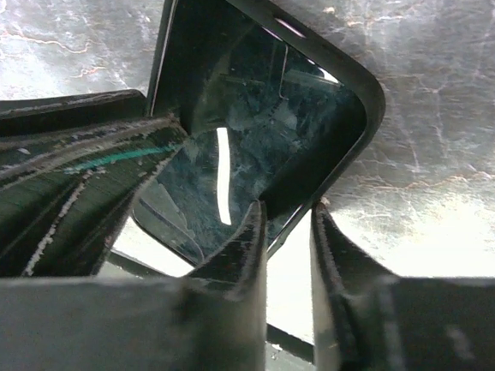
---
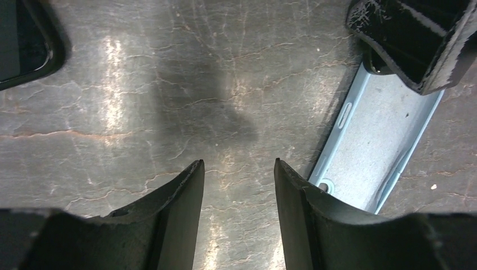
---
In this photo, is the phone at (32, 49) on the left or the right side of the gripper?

Left

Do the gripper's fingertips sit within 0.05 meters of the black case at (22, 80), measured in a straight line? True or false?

False

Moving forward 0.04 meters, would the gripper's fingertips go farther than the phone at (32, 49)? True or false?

True

